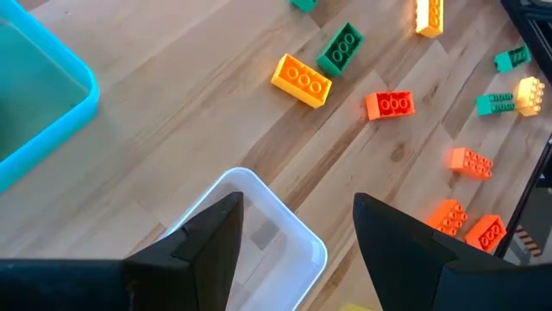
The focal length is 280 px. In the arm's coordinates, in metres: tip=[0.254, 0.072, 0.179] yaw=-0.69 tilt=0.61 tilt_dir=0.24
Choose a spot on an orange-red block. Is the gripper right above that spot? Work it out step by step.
Orange-red block: at (484, 237)
Spot straight below the gripper: (215, 199)
Error right in the image ≈ 0.398 m
Error up in the image ≈ -0.062 m
Image right, in the arm's axes = (cos(yaw), sin(yaw)) = (cos(-0.69), sin(-0.69)) = (0.771, -0.637)
Image up, in the arm's axes = (-sin(yaw), cos(yaw)) = (0.637, 0.771)
Move = error right * image right + error up * image up = 0.398 * (0.771, -0.637) + (-0.062) * (0.637, 0.771) = (0.267, -0.301) m
Target = tip + move = (0.254, 0.072) + (0.267, -0.301) = (0.521, -0.229) m
Length of the move = sqrt(0.267^2 + (-0.301)^2) = 0.402 m
Lined up (within 0.02 m)? 0.402 >= 0.02, so no
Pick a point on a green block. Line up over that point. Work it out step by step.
Green block: at (340, 50)
Spot straight below the gripper: (215, 199)
Error right in the image ≈ 0.145 m
Error up in the image ≈ 0.181 m
Image right, in the arm's axes = (cos(yaw), sin(yaw)) = (cos(-0.69), sin(-0.69)) = (0.771, -0.637)
Image up, in the arm's axes = (-sin(yaw), cos(yaw)) = (0.637, 0.771)
Move = error right * image right + error up * image up = 0.145 * (0.771, -0.637) + 0.181 * (0.637, 0.771) = (0.227, 0.047) m
Target = tip + move = (0.254, 0.072) + (0.227, 0.047) = (0.481, 0.119) m
Length of the move = sqrt(0.227^2 + 0.047^2) = 0.232 m
Lined up already (within 0.02 m)? 0.232 >= 0.02, so no
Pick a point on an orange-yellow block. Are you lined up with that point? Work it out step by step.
Orange-yellow block: at (296, 78)
Spot straight below the gripper: (215, 199)
Error right in the image ≈ 0.085 m
Error up in the image ≈ 0.136 m
Image right, in the arm's axes = (cos(yaw), sin(yaw)) = (cos(-0.69), sin(-0.69)) = (0.771, -0.637)
Image up, in the arm's axes = (-sin(yaw), cos(yaw)) = (0.637, 0.771)
Move = error right * image right + error up * image up = 0.085 * (0.771, -0.637) + 0.136 * (0.637, 0.771) = (0.152, 0.051) m
Target = tip + move = (0.254, 0.072) + (0.152, 0.051) = (0.406, 0.123) m
Length of the move = sqrt(0.152^2 + 0.051^2) = 0.160 m
Lined up (within 0.02 m)? 0.160 >= 0.02, so no
